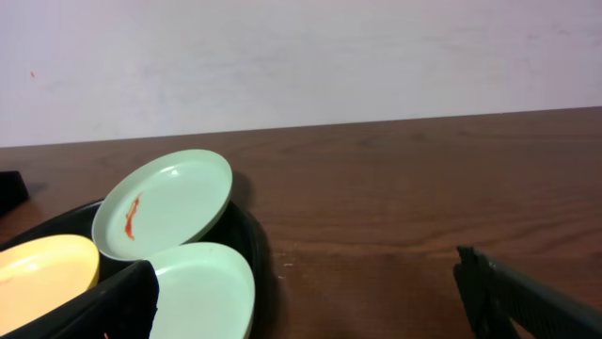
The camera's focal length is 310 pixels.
1. Estimate depth: the yellow plate @ (49, 266). Answer in mm.
351 millimetres
2. Euclidean distance, fingertips → the pale plate @ (179, 186) (mm)?
367 millimetres
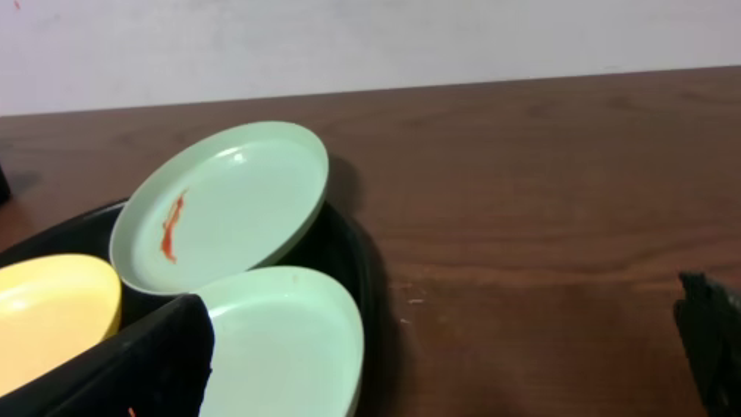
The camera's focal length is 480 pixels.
3. Estimate depth: the yellow plate @ (43, 304). Answer in mm.
351 millimetres
4. Euclidean distance, fingertips → the pale plate @ (245, 179) (mm)?
367 millimetres
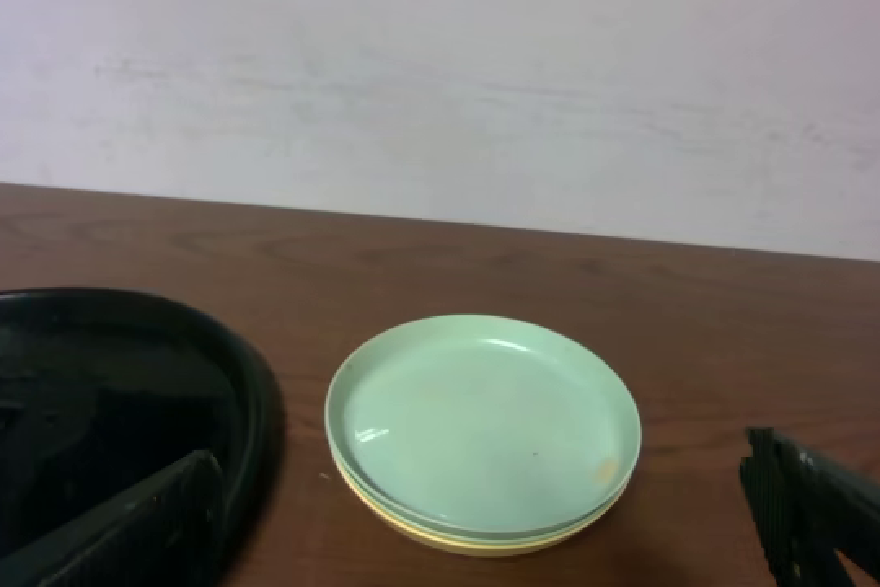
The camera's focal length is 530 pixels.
5. Estimate depth: the yellow plate @ (450, 545). Answer in mm.
250 millimetres
